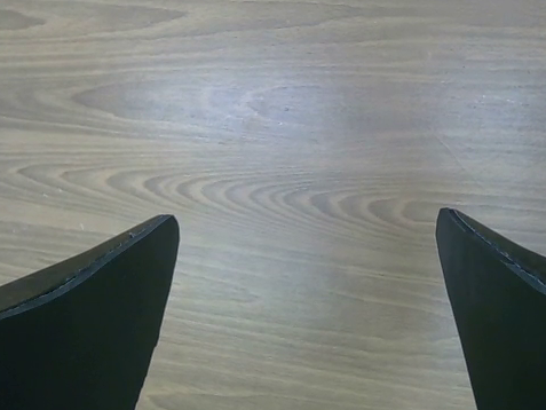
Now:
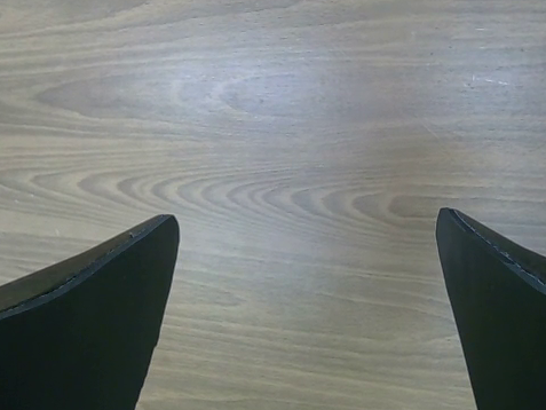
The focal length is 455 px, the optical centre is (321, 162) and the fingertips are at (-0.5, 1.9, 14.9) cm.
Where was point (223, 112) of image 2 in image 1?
[250, 118]
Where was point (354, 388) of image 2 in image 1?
[361, 386]
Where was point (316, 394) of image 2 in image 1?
[324, 391]
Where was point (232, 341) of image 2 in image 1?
[245, 337]
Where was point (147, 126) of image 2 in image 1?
[177, 128]
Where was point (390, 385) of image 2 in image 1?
[397, 384]
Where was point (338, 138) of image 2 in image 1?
[357, 145]
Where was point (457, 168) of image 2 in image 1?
[466, 178]
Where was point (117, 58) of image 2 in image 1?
[153, 65]
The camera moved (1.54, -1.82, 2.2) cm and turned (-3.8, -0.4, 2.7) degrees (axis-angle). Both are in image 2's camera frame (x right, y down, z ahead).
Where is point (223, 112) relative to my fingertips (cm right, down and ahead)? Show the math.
Same point in image 1: (250, 118)
Lens distortion: small
Without the rotation = (250, 118) rotated by (3.8, 0.4, -2.7) degrees = (250, 91)
Parallax in x = 250 - 223 = 27 px
Pixels from centre = 250 - 321 = -71 px
Depth = (focal length * move right - pixels from centre * move ahead) / parallax = (455 * 1.54 - (-71) * 2.2) / 27 = (700.7 - (-156.2)) / 27 = 856.9 / 27 = 31.7 cm
Right of the camera = (x - centre x) * depth / focal length = (223 - 321) * 31.7 / 455 = -6.8 cm
Down from the camera = (y - centre y) * depth / focal length = (112 - 162) * 31.7 / 455 = -3.5 cm
Offset = (right, down, depth) - fingertips = (-6.8, -3.5, 31.7) - (-0.5, 1.9, 14.9) = (-6.3, -5.4, 16.8) cm
Would closing now pinch that exact spot? no
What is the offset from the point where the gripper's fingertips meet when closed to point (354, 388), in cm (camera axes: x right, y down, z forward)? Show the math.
Same point in image 1: (361, 386)
Lens distortion: small
Without the rotation = (361, 386) rotated by (3.8, 0.4, -2.7) degrees = (372, 348)
Parallax in y = 348 - 388 = -40 px
Pixels from centre = 348 - 162 = 186 px
Depth = (focal length * move down - pixels from centre * move ahead) / parallax = (455 * (-1.82) - 186 * 2.2) / (-40) = (-828.1 - 409.2) / (-40) = -1237.3 / (-40) = 30.9 cm
Right of the camera: about 2.3 cm
Down from the camera: about 15.5 cm
Offset = (right, down, depth) - fingertips = (2.3, 15.5, 30.9) - (-0.5, 1.9, 14.9) = (2.8, 13.6, 16.0) cm
Would closing now pinch that exact spot? no
